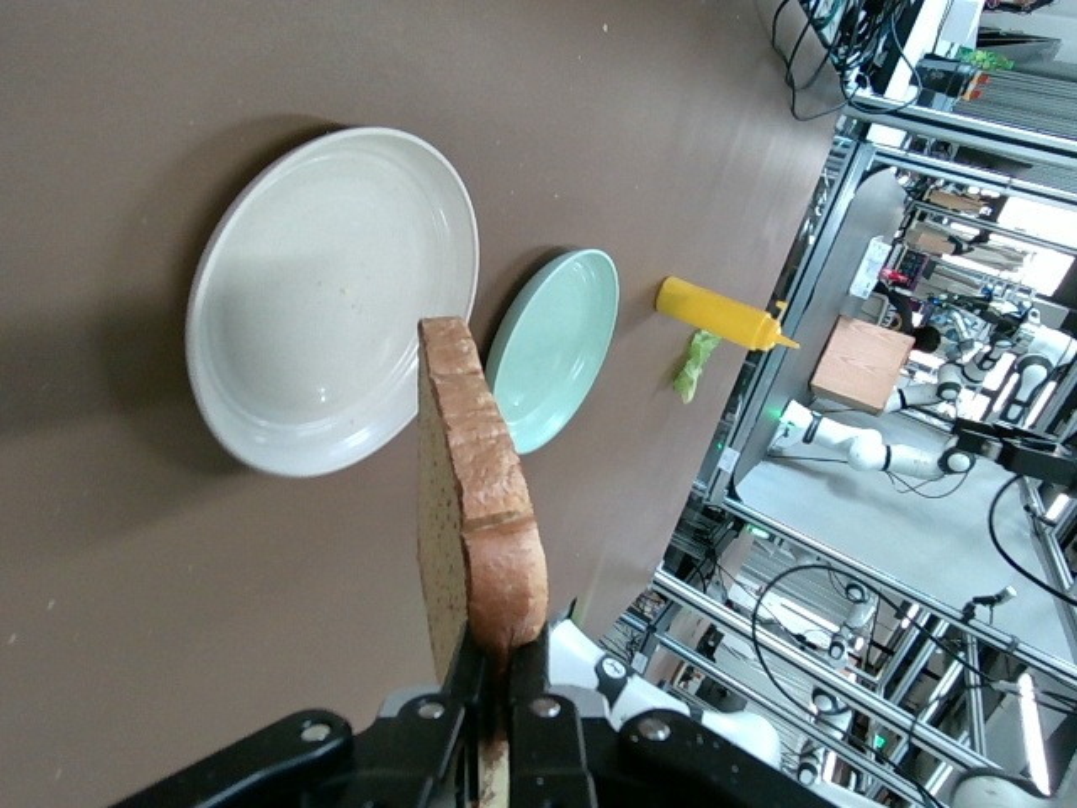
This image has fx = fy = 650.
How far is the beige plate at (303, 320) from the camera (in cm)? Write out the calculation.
Real size ≈ 20.1 cm
Edges: (236, 459), (419, 139)
Size in the image = sqrt((419 - 236)^2 + (459 - 139)^2) = 369 px
Distance = focal length * real size / size in the image = 650 * 20.1 / 369 = 35.4 cm
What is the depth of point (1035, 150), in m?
1.178
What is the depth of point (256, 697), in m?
0.480
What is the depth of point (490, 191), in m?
0.462
